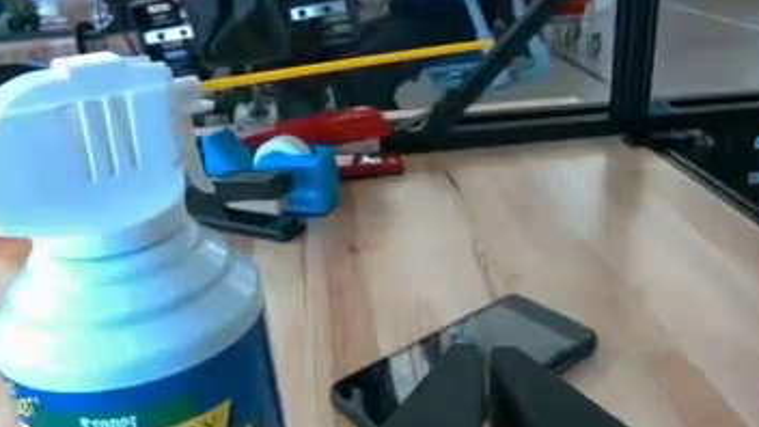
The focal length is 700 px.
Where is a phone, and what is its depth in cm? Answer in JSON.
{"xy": [520, 324], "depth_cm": 43.5}
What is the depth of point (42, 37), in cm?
210.8
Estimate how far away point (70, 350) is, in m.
0.156
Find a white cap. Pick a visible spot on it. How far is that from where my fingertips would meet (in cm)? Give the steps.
Where the fingertips would meet: pixel (481, 375), depth ≈ 11.0 cm
White cap: pixel (78, 149), depth ≈ 15.1 cm
Forward = object depth - fingertip depth = 15.1 - 11.0 = 4.1 cm
Right of the fingertips ≈ -8.3 cm
Down from the fingertips ≈ -4.2 cm
Distance = √(forward² + right² + down²) = √(4.1² + (-8.3)² + (-4.2)²) = 10.2 cm
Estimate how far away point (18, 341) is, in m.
0.160
